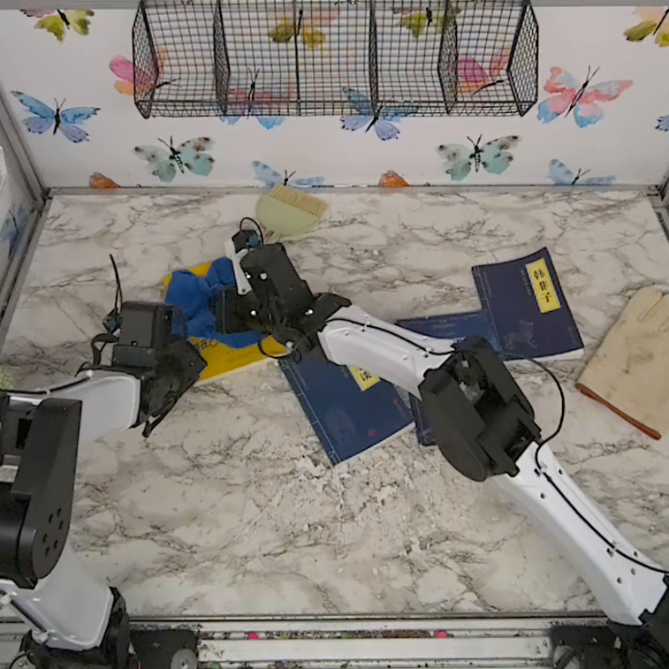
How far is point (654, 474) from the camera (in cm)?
90.1
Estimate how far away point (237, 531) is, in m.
0.853
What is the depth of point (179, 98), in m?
0.995
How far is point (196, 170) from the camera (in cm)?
124.1
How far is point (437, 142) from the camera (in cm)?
120.0
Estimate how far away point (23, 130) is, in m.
1.166
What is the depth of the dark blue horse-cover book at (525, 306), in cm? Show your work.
Edge pixels: (487, 319), (563, 294)
Physical size ≈ 12.6 cm
Size in pixels = √((563 - 487)² + (319 - 294)²) = 80 px
Focal length ≈ 670 px
Distance = focal length × physical size / size in pixels = 670 × 12.6 / 80 = 105.5 cm
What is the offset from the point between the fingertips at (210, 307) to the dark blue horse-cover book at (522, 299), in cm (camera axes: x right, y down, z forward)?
49.7, -1.1, 2.3
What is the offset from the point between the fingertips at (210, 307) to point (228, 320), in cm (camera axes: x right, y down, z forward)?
4.1, 1.1, -9.7
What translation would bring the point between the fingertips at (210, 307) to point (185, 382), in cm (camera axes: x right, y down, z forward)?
-0.7, 8.7, -16.3
